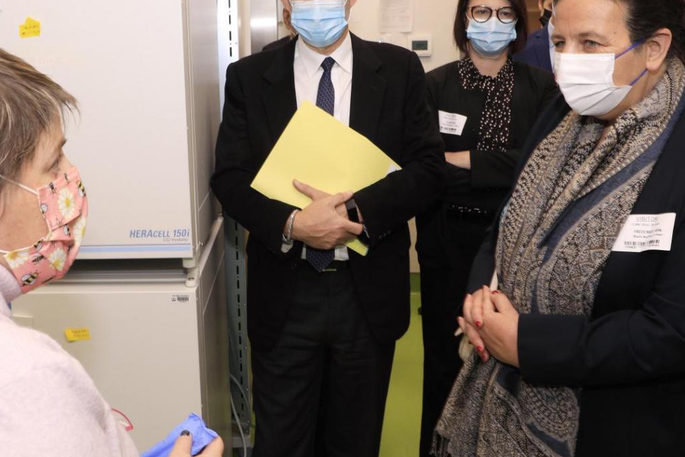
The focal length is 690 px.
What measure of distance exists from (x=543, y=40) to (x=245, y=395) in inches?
67.2

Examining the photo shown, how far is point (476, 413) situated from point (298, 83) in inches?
36.6

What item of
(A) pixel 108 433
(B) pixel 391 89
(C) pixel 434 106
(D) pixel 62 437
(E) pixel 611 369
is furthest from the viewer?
(C) pixel 434 106

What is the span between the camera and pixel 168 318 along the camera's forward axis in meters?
1.60

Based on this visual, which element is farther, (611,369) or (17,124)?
(611,369)

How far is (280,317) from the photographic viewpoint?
5.78 feet

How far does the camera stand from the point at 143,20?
1455 millimetres

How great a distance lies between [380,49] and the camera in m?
1.83

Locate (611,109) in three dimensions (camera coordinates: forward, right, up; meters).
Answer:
(1.36, 0.51, 0.23)

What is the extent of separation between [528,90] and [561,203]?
896 mm

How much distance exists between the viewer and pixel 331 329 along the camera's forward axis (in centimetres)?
178

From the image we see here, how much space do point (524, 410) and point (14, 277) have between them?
3.41 ft

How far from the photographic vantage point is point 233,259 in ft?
7.42

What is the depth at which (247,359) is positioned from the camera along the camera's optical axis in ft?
8.15

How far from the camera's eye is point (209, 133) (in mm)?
1901

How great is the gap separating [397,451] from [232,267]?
3.56 feet

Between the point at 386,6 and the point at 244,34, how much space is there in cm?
204

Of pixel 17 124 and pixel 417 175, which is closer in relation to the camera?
pixel 17 124

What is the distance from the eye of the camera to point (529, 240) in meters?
1.41

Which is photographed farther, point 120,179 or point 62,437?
point 120,179

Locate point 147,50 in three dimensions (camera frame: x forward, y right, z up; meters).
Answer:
(1.47, -0.42, 0.39)

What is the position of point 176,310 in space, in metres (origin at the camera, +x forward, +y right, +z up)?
(1.60, -0.39, -0.19)

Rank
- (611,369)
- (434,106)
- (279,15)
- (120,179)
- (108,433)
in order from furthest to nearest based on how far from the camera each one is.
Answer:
1. (279,15)
2. (434,106)
3. (120,179)
4. (611,369)
5. (108,433)
